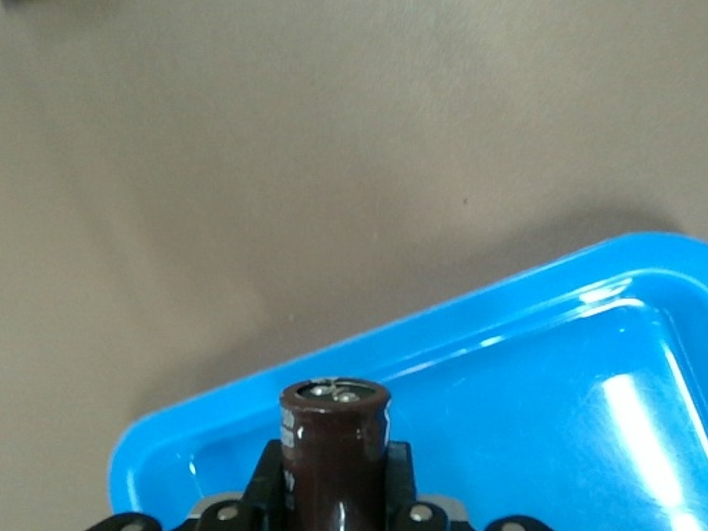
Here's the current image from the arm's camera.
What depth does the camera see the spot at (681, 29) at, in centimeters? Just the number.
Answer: 19.4
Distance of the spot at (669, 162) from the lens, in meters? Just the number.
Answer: 0.196
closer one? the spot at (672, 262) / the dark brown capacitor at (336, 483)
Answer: dark brown capacitor at (336, 483)
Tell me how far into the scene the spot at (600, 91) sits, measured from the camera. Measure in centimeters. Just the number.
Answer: 20.2
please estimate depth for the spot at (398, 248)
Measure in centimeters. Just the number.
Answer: 22.5
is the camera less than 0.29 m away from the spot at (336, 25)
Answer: Yep.
